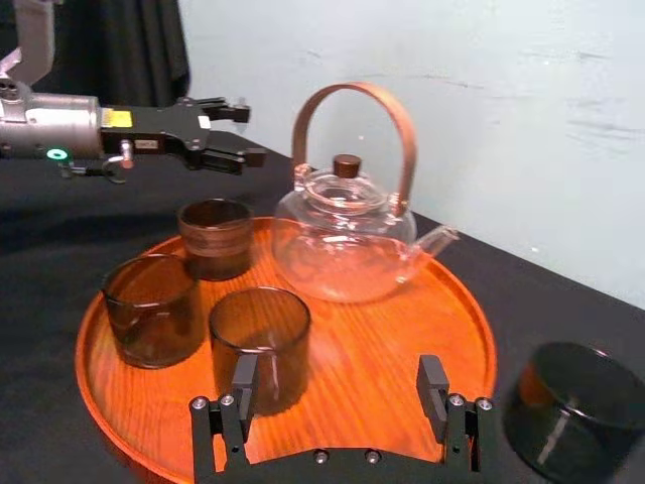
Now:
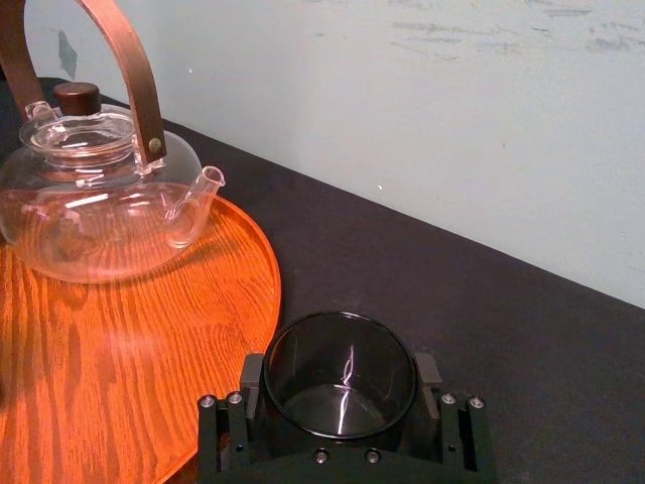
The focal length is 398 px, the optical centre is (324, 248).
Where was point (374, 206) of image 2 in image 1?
[531, 265]
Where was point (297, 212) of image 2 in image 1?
[467, 264]
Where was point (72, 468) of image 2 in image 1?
[372, 428]
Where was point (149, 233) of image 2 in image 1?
[386, 268]
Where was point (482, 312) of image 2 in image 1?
out of view
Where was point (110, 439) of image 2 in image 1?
[391, 413]
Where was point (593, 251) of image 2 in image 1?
out of view
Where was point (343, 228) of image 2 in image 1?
[510, 281]
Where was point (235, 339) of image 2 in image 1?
[456, 356]
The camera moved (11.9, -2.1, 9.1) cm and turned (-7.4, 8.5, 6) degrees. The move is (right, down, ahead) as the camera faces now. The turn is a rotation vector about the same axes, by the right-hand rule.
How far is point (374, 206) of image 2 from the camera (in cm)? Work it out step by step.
In image 1: (531, 265)
Lens distortion: small
With the camera's turn undone = (531, 265) rotated by (7.4, -8.5, -6) degrees = (460, 196)
Parallax in x = 460 - 374 = 86 px
Pixels from centre = 460 - 324 = 136 px
Depth = (focal length * move right - pixels from centre * move ahead) / parallax = (398 * 11.9 - 136 * 9.1) / 86 = (4736.2 - 1237.6) / 86 = 3498.6 / 86 = 40.7 cm
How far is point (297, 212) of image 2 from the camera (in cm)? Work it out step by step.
In image 1: (467, 264)
Lens distortion: small
With the camera's turn undone = (467, 264) rotated by (7.4, -8.5, -6) degrees = (402, 201)
Parallax in x = 402 - 297 = 105 px
Pixels from centre = 402 - 324 = 78 px
Depth = (focal length * move right - pixels from centre * move ahead) / parallax = (398 * 11.9 - 78 * 9.1) / 105 = (4736.2 - 709.8) / 105 = 4026.4 / 105 = 38.3 cm
